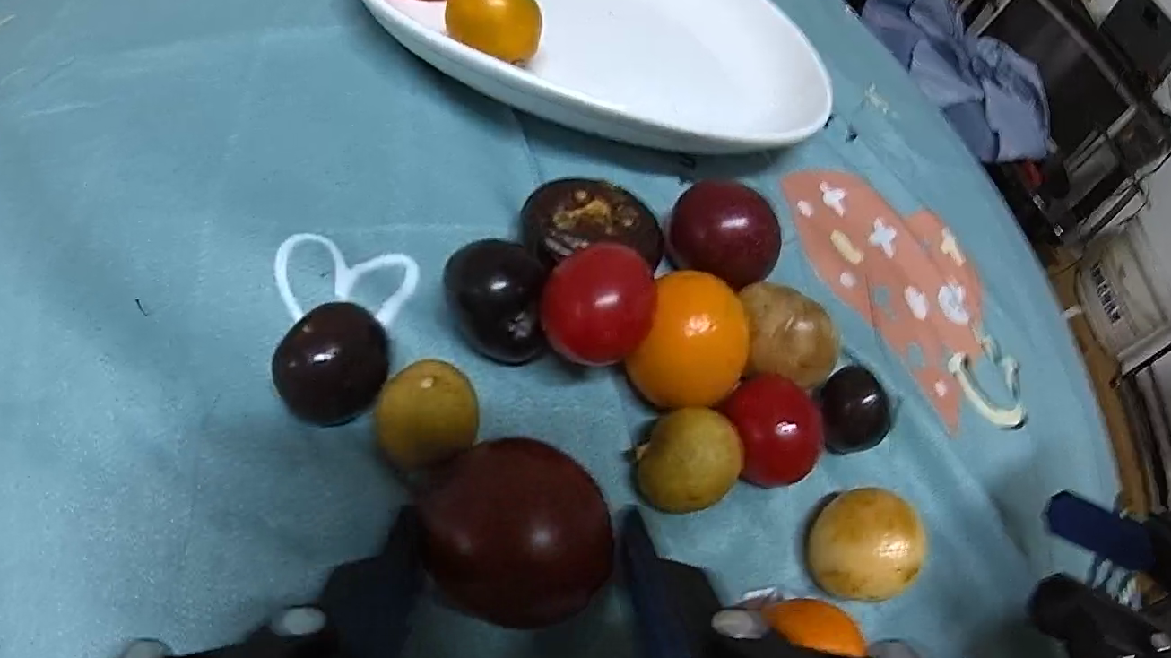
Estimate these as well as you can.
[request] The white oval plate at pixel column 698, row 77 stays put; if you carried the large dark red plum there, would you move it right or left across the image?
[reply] right
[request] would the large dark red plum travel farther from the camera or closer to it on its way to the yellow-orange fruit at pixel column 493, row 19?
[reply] farther
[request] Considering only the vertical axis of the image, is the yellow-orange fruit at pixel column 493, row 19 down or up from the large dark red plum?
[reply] up
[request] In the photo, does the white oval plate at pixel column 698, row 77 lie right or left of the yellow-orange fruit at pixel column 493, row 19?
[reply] right
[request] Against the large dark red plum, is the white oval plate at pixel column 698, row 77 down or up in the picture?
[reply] up
